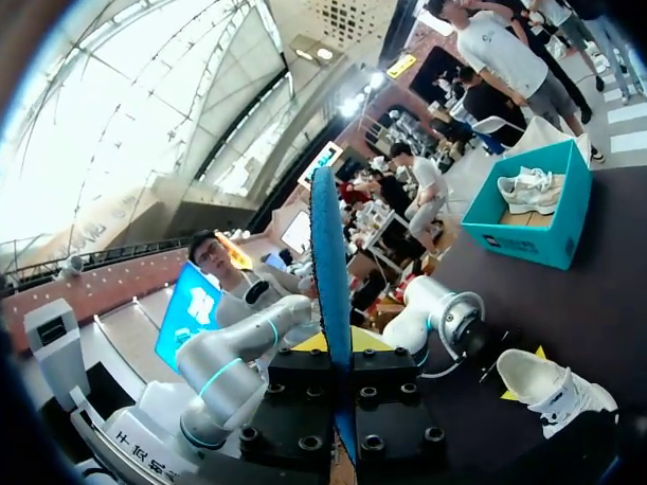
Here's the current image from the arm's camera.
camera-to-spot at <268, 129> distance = 622 cm
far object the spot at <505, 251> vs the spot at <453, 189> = The spot at <453, 189>
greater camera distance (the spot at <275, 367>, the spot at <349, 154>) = The spot at <349, 154>
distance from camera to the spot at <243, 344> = 42 cm
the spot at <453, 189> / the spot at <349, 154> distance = 426 cm
